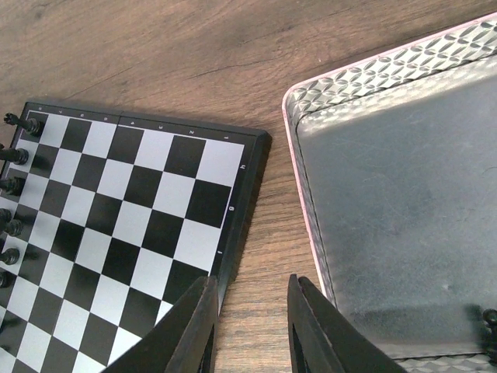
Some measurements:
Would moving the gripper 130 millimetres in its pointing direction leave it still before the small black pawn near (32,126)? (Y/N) Y.
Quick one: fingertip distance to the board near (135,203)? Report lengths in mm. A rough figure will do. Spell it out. One hundred eighty-three millimetres.
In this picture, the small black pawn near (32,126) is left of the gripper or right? Left.
